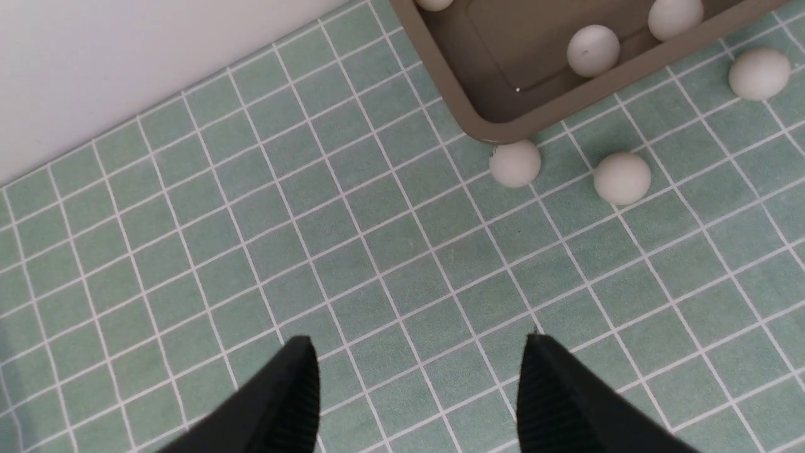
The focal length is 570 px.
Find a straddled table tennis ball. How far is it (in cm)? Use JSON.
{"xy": [621, 175], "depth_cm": 42.0}
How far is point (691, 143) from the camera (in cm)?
45.2
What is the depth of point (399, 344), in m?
0.450
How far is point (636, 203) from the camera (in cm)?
44.8
